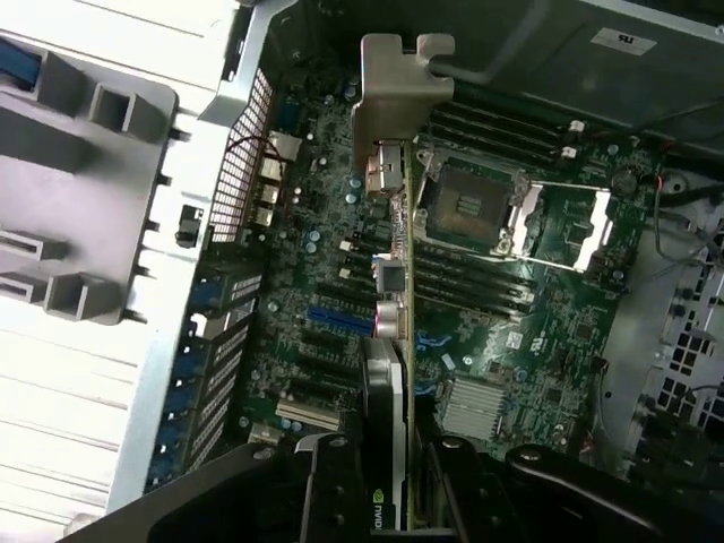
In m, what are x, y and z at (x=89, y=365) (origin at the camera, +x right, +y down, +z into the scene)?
(-0.237, 0.078, 0.386)

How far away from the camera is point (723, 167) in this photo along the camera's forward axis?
36.1 cm

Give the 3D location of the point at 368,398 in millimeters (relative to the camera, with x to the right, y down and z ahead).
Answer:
(2, 36, 132)

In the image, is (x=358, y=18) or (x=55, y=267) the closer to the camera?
(x=358, y=18)

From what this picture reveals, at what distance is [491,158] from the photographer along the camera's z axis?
13.82 inches

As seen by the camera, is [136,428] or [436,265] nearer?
[136,428]

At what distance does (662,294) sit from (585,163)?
0.423 ft

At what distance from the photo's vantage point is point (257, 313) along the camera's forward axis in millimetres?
363

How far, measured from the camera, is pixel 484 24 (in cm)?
26.2

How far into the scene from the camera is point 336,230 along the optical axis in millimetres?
357

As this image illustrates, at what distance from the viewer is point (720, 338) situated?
28.3cm

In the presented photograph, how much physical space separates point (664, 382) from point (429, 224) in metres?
0.242

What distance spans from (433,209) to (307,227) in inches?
4.00

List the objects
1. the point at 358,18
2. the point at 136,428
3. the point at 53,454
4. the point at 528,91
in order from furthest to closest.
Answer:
the point at 53,454
the point at 528,91
the point at 358,18
the point at 136,428

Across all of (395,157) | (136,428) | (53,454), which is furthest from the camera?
(53,454)

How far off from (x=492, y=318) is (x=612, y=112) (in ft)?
0.588

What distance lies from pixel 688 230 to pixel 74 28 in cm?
53.7

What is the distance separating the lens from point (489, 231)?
35.4 centimetres

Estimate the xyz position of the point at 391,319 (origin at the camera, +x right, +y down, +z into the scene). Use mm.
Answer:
(11, 15, 157)

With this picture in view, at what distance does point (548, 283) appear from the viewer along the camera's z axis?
0.359 metres

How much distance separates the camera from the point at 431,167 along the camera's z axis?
1.143 feet

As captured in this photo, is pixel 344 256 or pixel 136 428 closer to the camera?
pixel 136 428

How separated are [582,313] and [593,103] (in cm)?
16.2
